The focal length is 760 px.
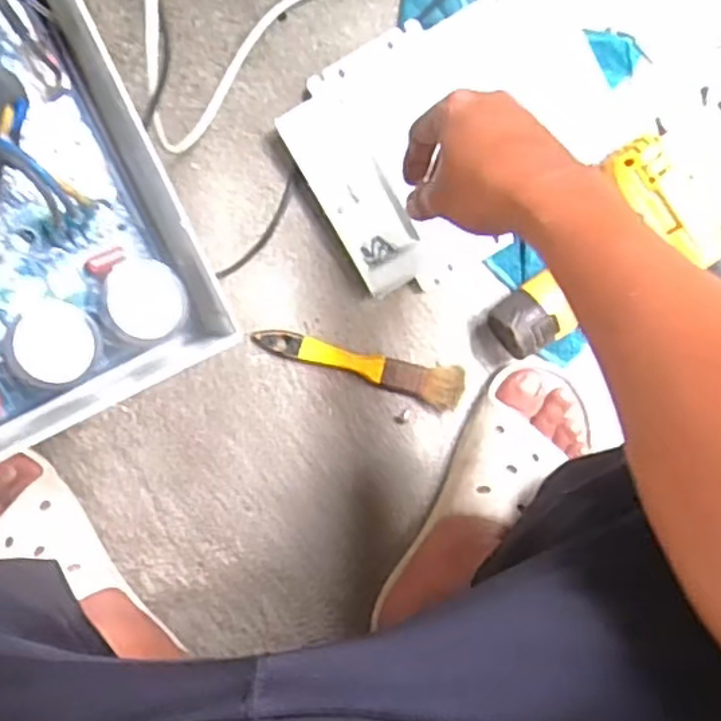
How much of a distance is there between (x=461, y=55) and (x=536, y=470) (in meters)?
0.33

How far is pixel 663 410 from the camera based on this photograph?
11.52 inches

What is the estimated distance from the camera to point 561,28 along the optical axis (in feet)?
1.97

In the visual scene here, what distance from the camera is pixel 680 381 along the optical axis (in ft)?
0.95

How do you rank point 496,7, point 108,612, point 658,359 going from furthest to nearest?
point 496,7 → point 108,612 → point 658,359

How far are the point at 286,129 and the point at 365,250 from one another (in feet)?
0.36

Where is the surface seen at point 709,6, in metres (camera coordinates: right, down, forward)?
(0.295, -0.299, 0.642)

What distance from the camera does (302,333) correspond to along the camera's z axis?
60.8 centimetres

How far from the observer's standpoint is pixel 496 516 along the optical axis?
0.55 m

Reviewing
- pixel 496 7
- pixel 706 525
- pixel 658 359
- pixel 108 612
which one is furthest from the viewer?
pixel 496 7

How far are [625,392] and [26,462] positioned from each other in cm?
44.6

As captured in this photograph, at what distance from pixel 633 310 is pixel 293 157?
34.2 cm

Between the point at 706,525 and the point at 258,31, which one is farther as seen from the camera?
the point at 258,31

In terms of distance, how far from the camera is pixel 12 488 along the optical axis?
22.11 inches

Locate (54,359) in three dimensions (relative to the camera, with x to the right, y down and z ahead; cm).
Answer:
(-11.5, 0.0, 28.4)

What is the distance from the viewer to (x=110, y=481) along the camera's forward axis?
0.60m

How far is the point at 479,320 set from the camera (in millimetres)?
629

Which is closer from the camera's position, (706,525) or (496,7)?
(706,525)

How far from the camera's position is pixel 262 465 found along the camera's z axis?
61.2 cm

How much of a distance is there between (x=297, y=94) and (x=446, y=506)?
34.6 centimetres

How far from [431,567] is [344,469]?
112 mm

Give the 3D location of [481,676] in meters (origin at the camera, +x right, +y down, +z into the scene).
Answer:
(0.048, 0.126, 0.302)
